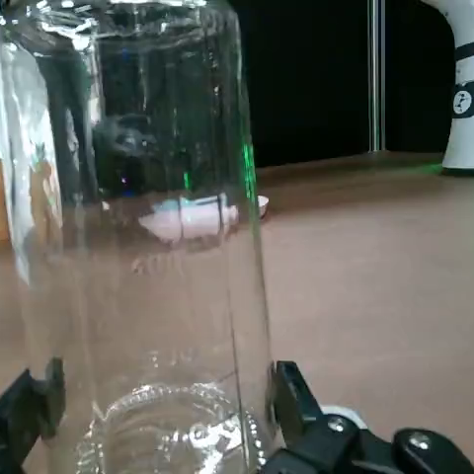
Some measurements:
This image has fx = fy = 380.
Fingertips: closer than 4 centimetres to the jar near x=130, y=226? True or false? false
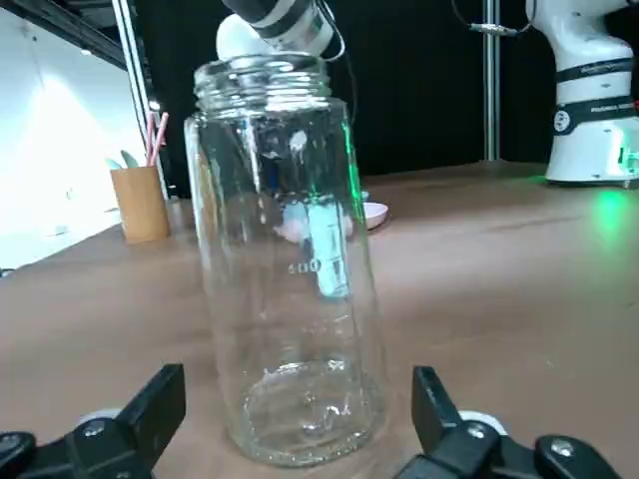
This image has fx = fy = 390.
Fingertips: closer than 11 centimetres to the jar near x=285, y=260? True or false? true
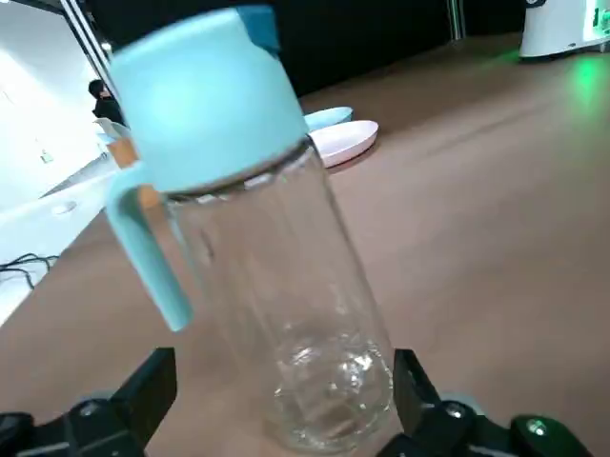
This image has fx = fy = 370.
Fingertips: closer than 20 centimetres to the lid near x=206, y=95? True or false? true
